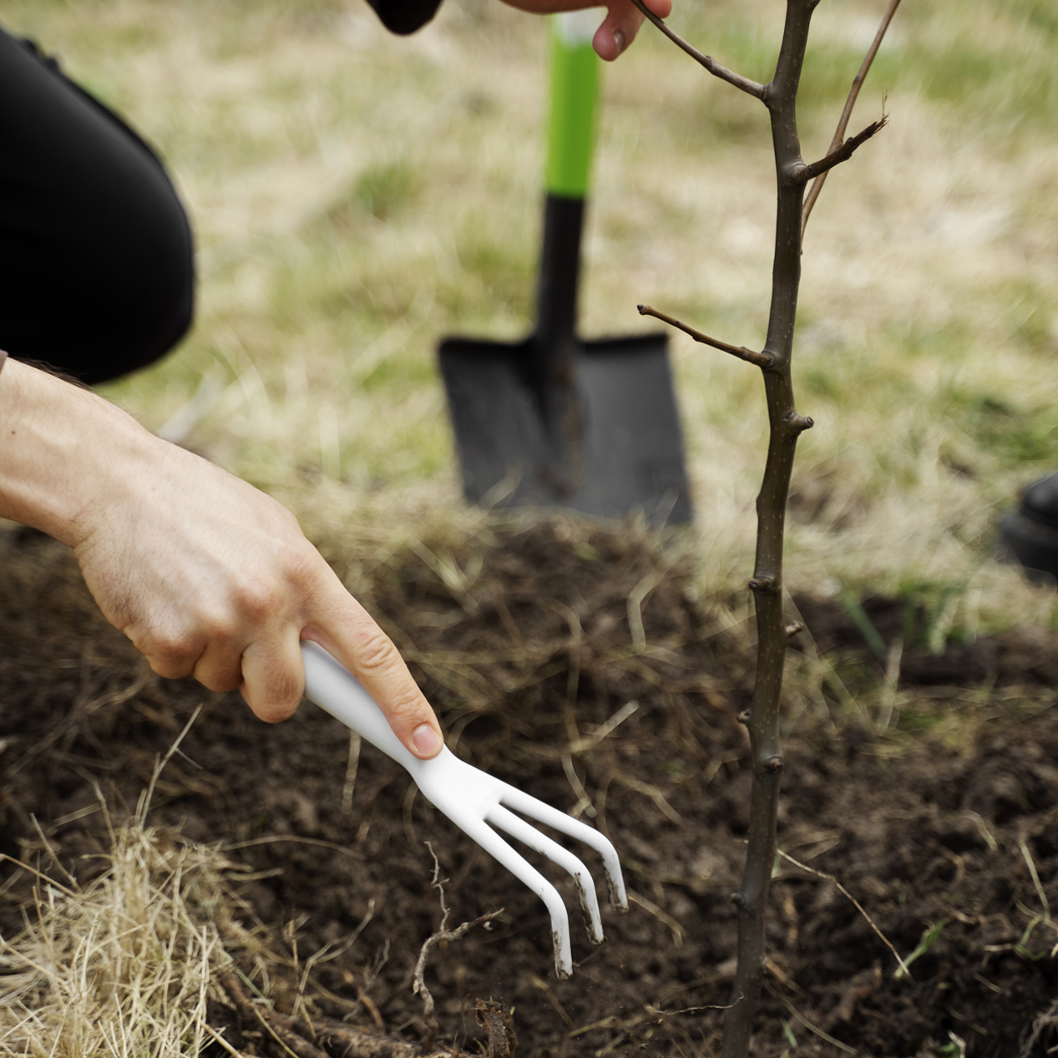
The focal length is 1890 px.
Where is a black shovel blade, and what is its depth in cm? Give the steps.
Location: (575, 447)
Edge pixels: (447, 398), (682, 458)
Size in pixels = sqrt((682 - 447)**2 + (458 - 398)**2) = 243 px
Physical size ~ 20.9 cm
Distance from the camera = focal length * physical size / size in pixels = 1890 * 20.9 / 243 = 162.6 cm
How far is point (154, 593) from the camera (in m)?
0.907
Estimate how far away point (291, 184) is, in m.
2.176
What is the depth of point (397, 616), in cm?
135.5
